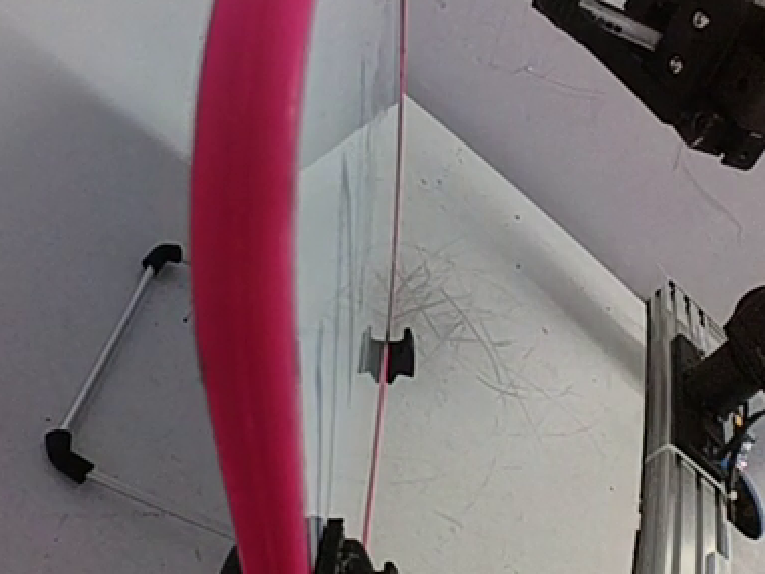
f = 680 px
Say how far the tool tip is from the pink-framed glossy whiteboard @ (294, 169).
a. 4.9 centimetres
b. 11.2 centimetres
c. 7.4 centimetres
c

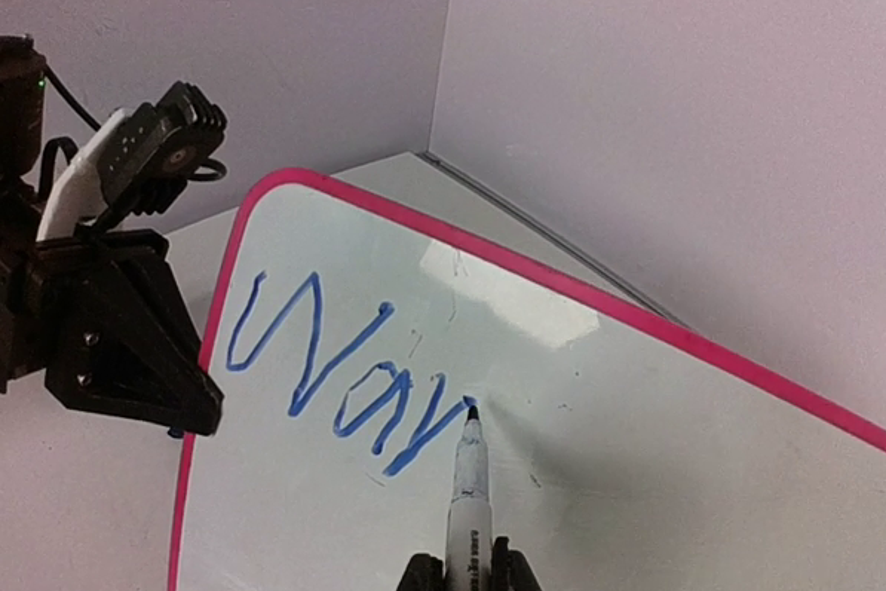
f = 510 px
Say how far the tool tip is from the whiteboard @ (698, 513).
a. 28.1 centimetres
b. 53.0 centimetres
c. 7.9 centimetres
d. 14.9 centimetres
c

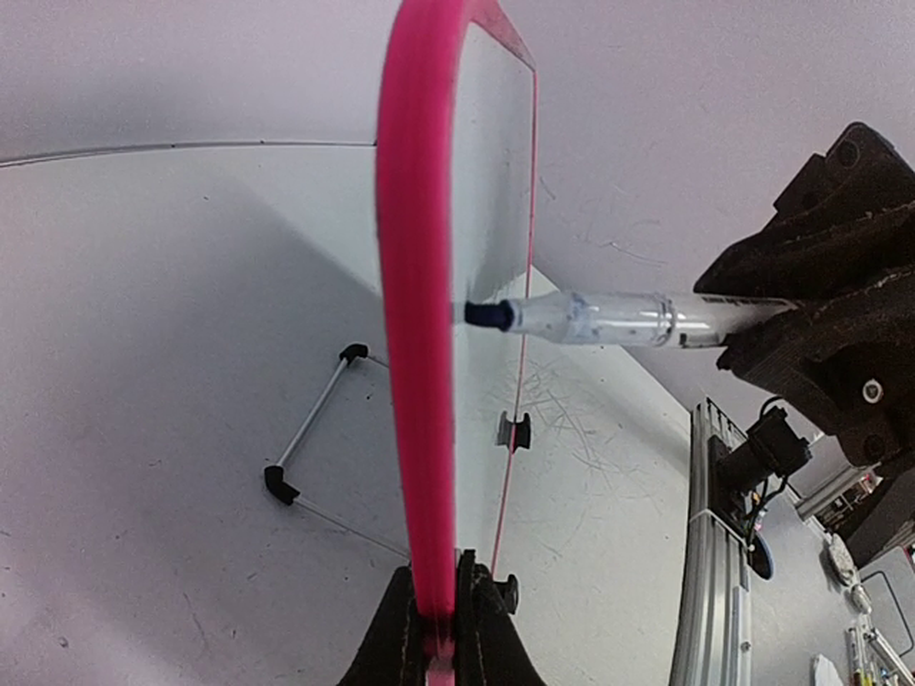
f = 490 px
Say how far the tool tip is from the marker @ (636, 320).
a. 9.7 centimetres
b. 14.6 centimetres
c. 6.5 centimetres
c

